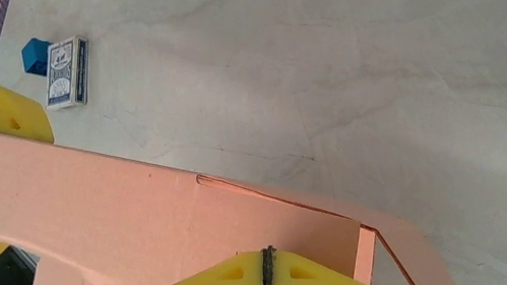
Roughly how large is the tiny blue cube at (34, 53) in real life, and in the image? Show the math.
Physical span ≈ 4.8 cm
Opposite edges: (32, 73), (37, 39)
Span in the image = √((37 - 32)² + (73 - 39)²) = 34 px
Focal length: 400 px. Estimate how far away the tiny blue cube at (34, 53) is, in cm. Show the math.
Depth = focal length · physical span / span in the image = 400 · 4.8 / 34 = 56.5 cm
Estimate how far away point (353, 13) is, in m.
0.322
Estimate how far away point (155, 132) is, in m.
0.435
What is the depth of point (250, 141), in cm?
36.5
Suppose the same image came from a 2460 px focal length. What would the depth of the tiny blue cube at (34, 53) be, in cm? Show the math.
Depth = focal length · physical span / span in the image = 2460 · 4.8 / 34 = 347.3 cm
